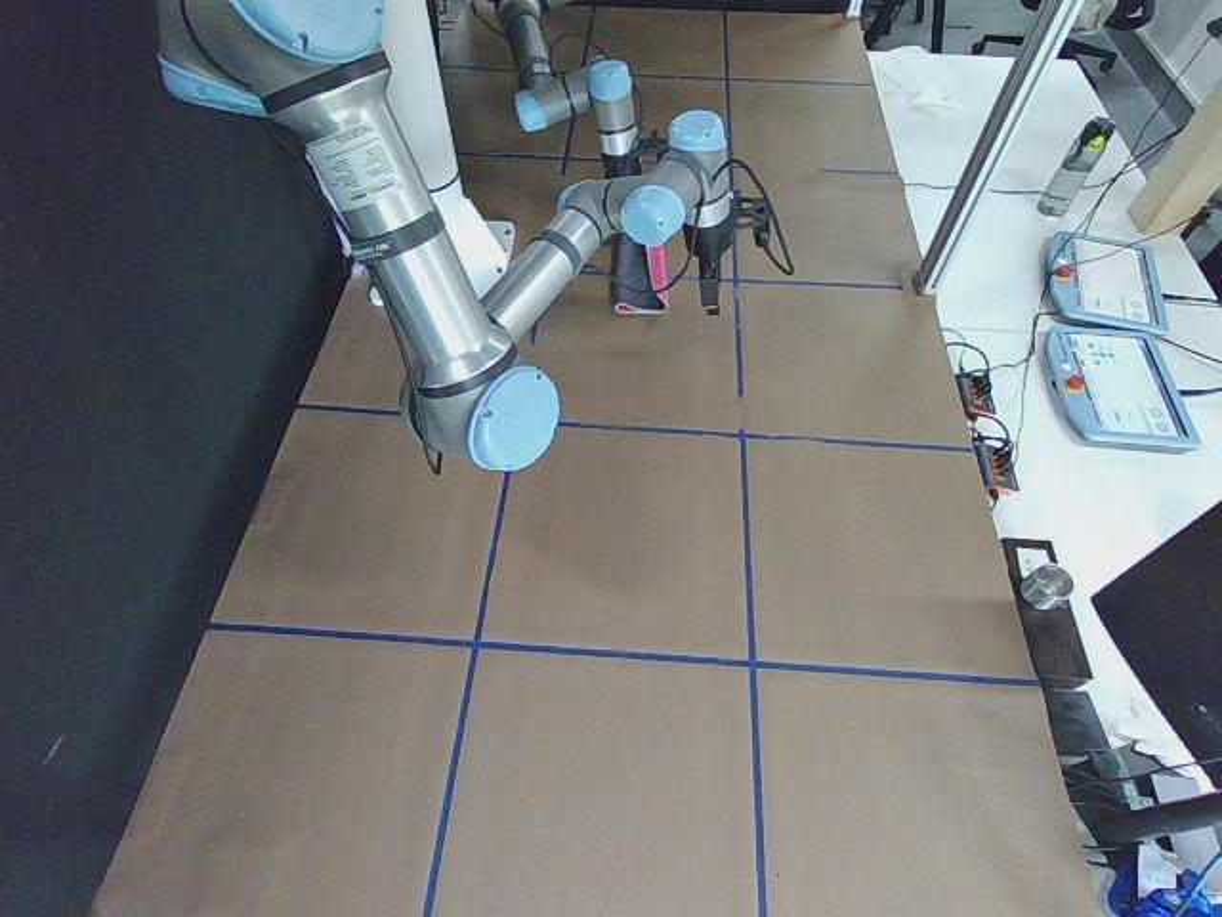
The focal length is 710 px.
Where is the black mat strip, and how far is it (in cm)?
(1060, 656), 105.2 cm
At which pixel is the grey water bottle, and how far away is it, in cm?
(1085, 151), 165.0 cm
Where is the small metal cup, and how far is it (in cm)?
(1041, 587), 108.3 cm
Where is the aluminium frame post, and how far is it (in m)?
(993, 169), 1.185 m
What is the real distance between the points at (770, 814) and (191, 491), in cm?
98.5
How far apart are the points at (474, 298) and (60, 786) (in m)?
0.828
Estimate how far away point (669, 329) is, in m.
1.389
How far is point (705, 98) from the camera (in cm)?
188.2
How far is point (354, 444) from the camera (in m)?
1.226
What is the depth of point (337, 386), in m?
1.298
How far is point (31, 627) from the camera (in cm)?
81.5
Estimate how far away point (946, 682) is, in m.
0.991
